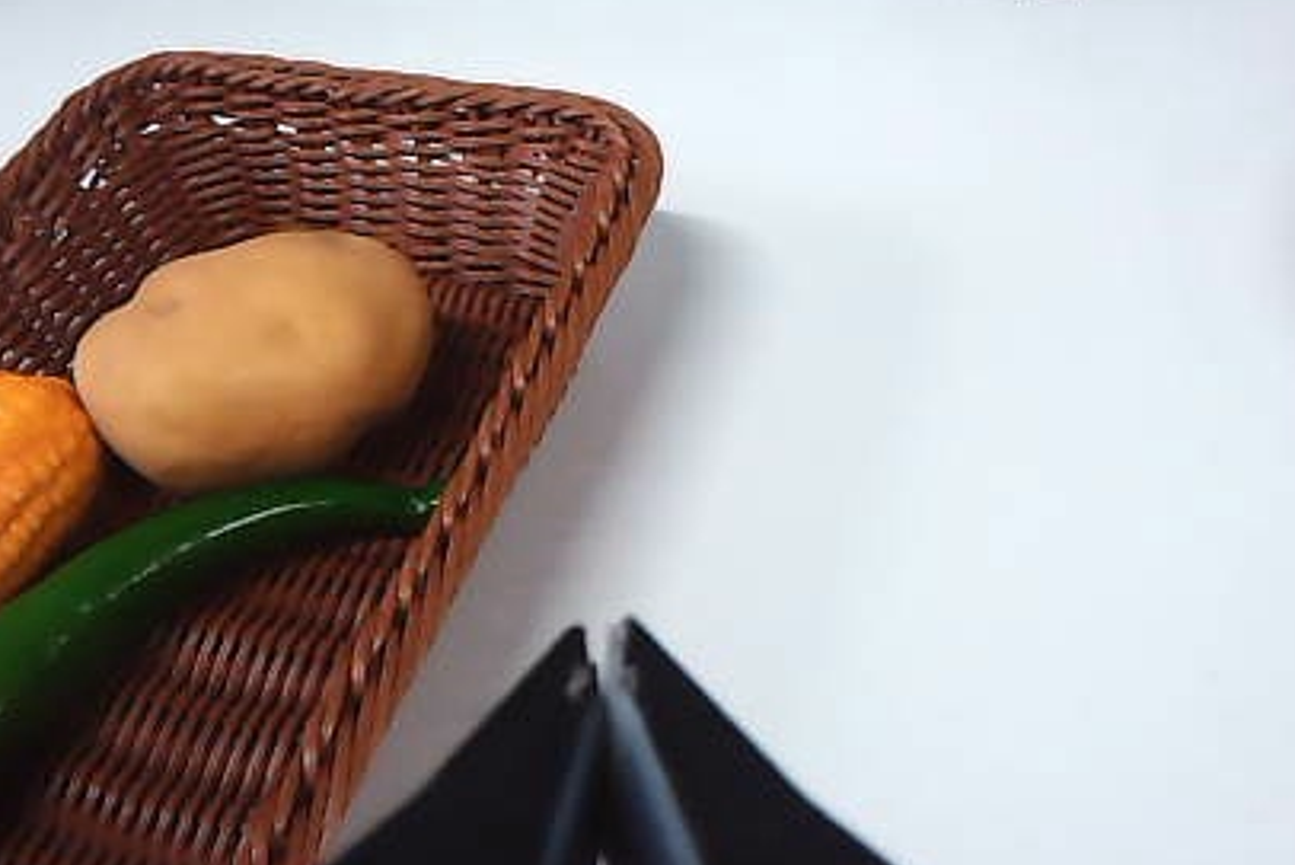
the tan potato at pixel (253, 359) - width: 0.061 metres
the slim dark green cucumber at pixel (84, 649) range from camera: 0.337 metres
object length the tan potato at pixel (253, 359): 0.091 metres
the tan potato at pixel (253, 359) depth (from camera): 0.355 metres
